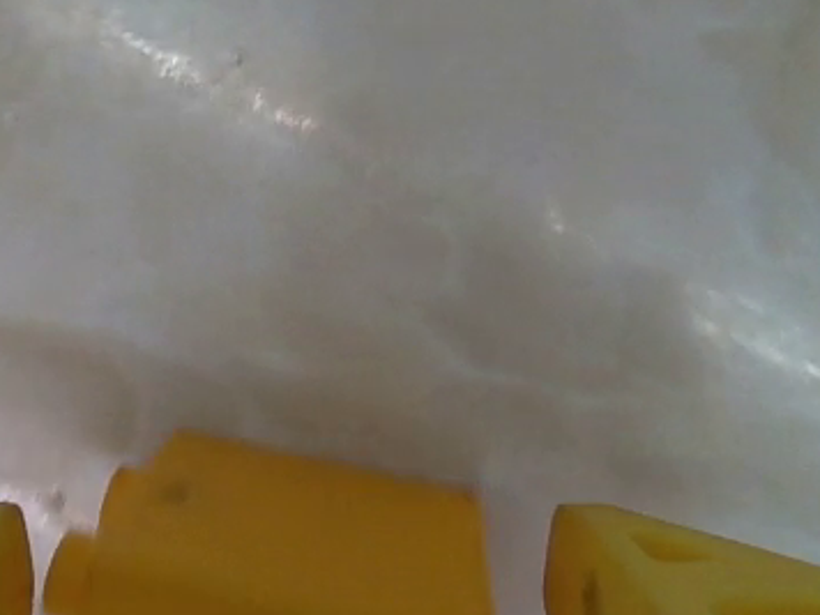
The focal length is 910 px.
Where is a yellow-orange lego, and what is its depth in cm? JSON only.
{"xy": [261, 600], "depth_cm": 8.2}
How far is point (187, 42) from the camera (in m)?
0.11
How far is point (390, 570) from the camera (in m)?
0.09
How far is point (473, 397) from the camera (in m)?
0.11
